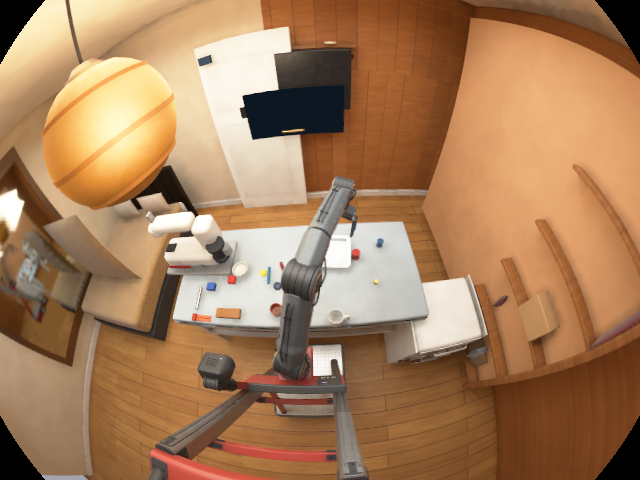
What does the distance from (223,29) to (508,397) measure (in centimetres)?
403.5

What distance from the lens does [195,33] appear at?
110.5 centimetres

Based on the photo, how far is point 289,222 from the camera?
8.544ft

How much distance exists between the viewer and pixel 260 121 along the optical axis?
6.038ft

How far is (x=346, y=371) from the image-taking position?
1596mm

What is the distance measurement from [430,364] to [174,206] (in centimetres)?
318.1

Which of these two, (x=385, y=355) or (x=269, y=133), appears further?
(x=269, y=133)

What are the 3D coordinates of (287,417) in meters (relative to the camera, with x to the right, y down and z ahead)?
(-0.264, 1.439, 1.364)

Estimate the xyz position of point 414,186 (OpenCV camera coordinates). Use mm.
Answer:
(1273, -721, 2719)

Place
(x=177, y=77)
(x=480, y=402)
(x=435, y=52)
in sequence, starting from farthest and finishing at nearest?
(x=177, y=77) → (x=435, y=52) → (x=480, y=402)

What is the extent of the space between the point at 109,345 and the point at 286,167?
3.154m

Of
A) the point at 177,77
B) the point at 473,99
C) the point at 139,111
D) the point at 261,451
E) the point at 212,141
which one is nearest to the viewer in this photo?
the point at 261,451

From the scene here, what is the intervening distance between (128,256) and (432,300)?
115.51 inches

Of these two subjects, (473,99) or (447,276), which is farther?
(447,276)

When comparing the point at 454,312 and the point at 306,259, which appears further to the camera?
the point at 454,312

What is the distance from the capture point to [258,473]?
1.017m

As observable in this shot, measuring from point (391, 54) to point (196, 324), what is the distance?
264.2 centimetres

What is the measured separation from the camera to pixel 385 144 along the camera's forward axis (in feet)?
7.313

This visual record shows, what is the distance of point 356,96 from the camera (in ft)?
5.873

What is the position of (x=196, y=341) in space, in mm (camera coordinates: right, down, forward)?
(-1204, 990, 1753)

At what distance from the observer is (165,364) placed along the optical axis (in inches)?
62.05

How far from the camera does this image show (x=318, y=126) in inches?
75.71

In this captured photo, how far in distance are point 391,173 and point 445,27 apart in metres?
1.863
